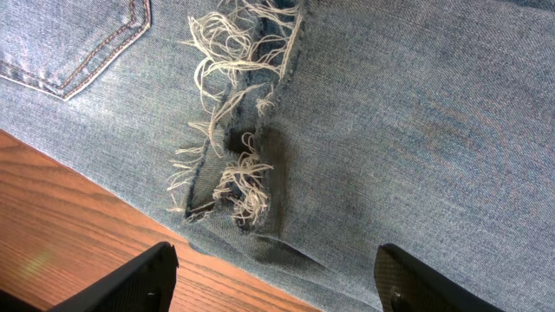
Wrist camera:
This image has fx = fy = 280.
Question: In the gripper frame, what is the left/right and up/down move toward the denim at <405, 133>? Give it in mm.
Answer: right 68 millimetres, up 20 millimetres

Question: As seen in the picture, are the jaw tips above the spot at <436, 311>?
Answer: yes

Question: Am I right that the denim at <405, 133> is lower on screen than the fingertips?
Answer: no

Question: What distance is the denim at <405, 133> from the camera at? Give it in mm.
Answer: about 148 millimetres

